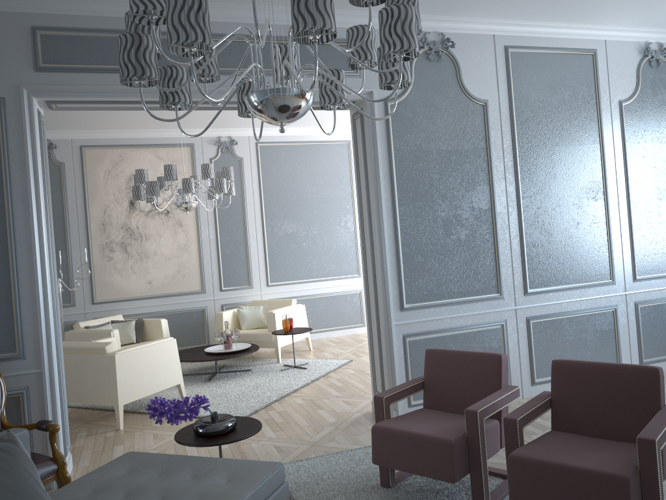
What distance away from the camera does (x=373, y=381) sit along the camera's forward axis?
410cm

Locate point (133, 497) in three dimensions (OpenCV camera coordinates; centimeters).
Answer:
(-74, 95, 212)

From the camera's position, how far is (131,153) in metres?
6.84

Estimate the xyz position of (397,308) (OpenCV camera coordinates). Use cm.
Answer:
(44, 47, 390)

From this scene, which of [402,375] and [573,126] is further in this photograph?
[573,126]

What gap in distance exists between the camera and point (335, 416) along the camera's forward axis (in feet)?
13.6

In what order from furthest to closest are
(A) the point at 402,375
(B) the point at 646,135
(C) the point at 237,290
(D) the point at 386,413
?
1. (C) the point at 237,290
2. (B) the point at 646,135
3. (A) the point at 402,375
4. (D) the point at 386,413

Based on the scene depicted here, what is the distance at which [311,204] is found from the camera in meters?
7.54

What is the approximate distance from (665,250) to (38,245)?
4585mm

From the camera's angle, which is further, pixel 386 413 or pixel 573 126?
pixel 573 126

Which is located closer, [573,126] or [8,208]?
[8,208]

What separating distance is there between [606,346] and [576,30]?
244 centimetres

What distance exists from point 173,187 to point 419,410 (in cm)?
489

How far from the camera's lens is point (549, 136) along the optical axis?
4.34 meters

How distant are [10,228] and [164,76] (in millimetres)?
1666

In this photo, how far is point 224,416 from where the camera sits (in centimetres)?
279

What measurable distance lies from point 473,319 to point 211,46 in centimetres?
307

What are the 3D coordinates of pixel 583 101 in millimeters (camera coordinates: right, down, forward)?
(1938, -1071, 4457)

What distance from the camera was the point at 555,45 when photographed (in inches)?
173

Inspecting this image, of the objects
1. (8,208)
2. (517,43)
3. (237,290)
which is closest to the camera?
(8,208)

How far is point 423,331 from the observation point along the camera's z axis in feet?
13.0

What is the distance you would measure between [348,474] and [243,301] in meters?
4.35

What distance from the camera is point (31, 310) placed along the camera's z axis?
126 inches
